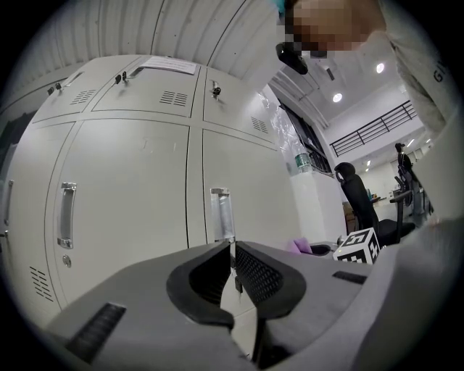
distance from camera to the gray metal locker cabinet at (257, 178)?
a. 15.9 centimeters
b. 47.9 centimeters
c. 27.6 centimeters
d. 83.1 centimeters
c
